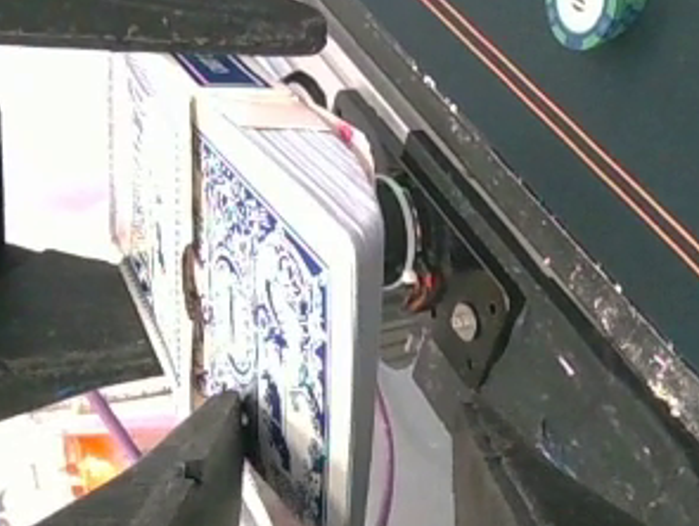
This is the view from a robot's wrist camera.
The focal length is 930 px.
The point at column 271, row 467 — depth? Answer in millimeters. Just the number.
143

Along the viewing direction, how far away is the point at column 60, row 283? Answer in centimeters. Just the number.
21.9

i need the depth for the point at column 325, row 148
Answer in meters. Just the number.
0.132

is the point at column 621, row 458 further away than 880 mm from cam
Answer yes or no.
No

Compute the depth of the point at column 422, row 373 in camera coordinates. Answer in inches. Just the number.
21.3

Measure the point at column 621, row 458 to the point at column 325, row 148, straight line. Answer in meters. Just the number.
0.318

